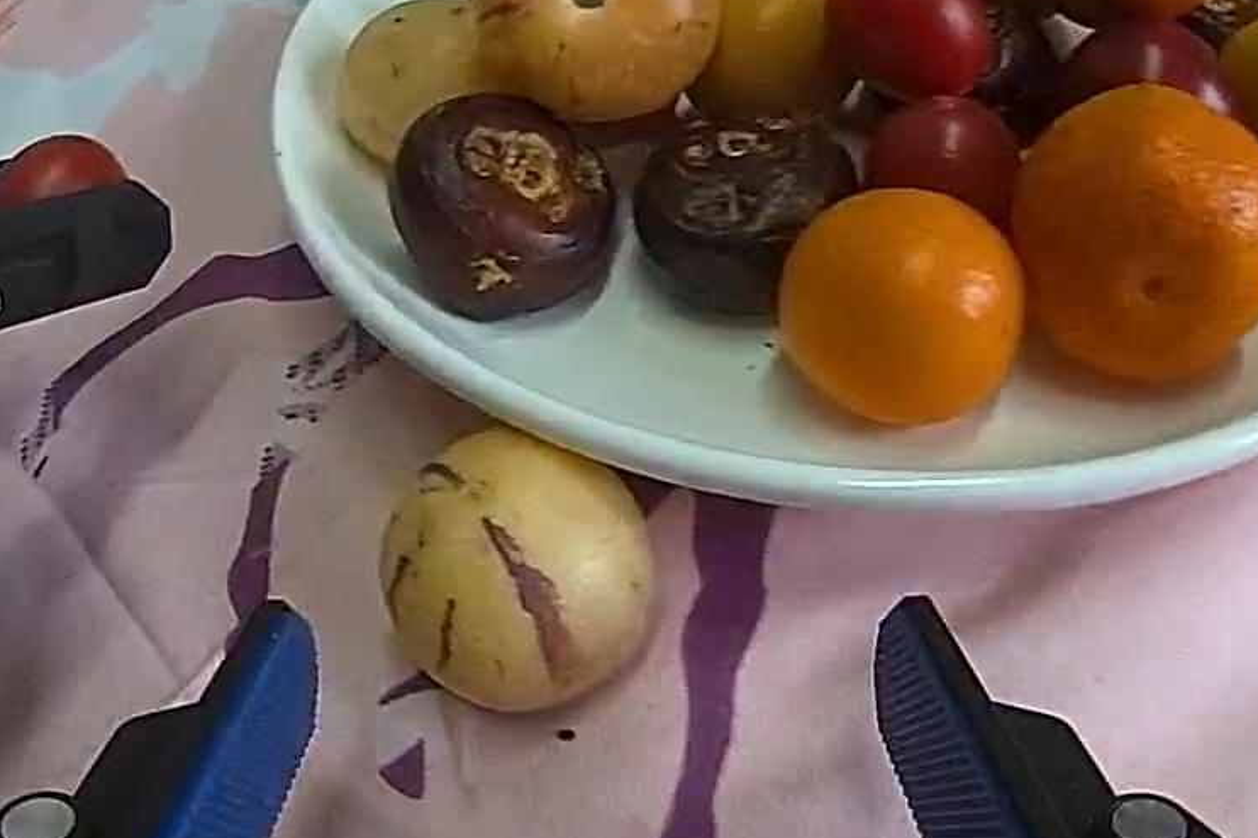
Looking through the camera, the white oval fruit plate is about 0.174 meters away.
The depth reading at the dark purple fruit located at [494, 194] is 0.174 meters.
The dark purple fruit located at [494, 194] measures 0.039 meters across.
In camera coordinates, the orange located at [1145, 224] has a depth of 0.138 meters.
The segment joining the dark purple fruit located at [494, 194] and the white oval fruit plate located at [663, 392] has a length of 0.044 meters.
